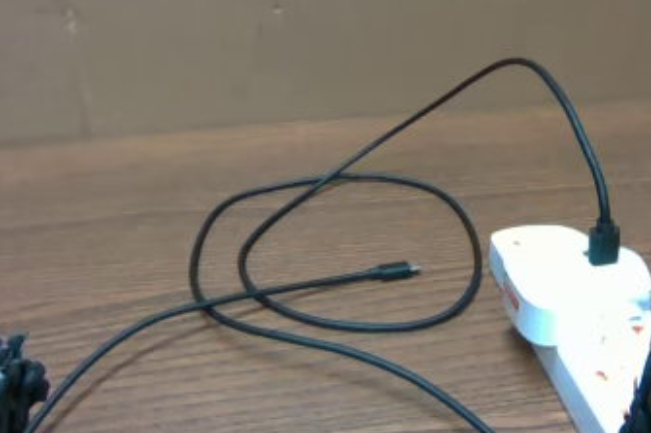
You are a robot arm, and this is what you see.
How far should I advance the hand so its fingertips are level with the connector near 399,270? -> Approximately 0.259 metres.
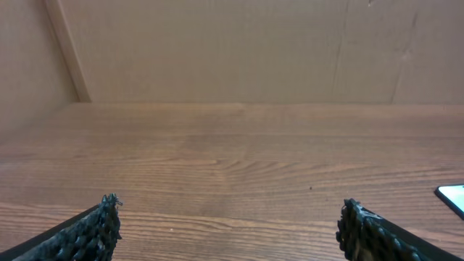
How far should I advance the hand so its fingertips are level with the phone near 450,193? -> Approximately 0.174 metres.
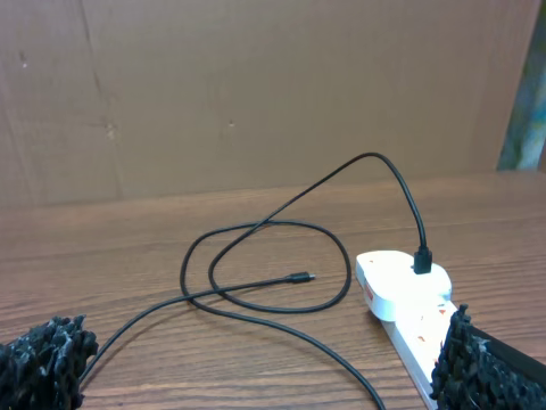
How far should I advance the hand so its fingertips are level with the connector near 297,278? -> Approximately 0.258 metres.
